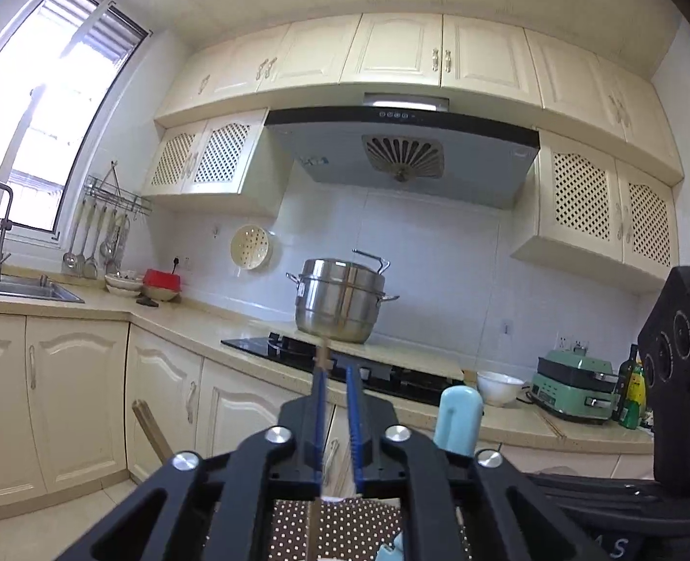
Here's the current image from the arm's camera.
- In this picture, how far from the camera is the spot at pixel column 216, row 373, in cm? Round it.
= 73
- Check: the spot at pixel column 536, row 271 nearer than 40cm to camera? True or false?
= false
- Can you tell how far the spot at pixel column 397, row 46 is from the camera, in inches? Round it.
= 35
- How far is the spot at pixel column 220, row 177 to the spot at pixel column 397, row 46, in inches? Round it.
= 36
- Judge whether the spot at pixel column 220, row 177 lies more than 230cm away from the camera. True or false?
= false
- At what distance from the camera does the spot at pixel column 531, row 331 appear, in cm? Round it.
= 103
